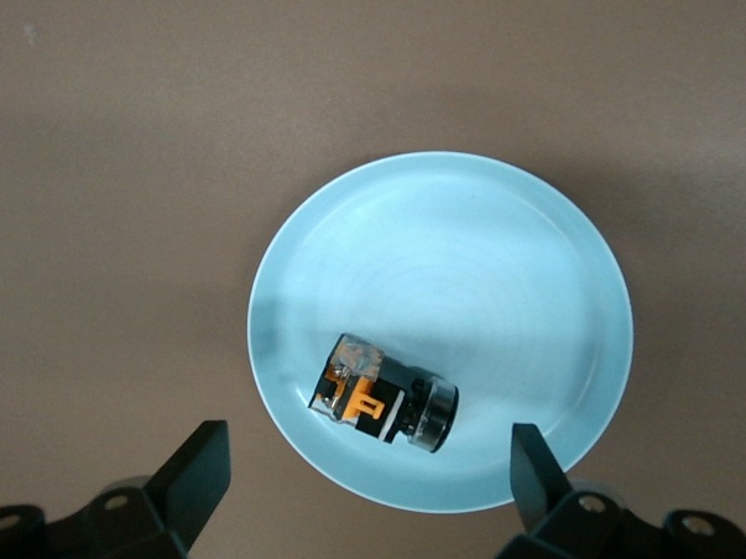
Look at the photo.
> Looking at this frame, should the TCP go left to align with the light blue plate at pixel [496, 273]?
No.
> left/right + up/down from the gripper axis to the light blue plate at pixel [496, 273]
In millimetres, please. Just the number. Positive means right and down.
[58, -53]
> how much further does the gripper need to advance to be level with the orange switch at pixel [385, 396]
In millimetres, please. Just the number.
59
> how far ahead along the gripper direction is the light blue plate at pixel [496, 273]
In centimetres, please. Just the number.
7.7
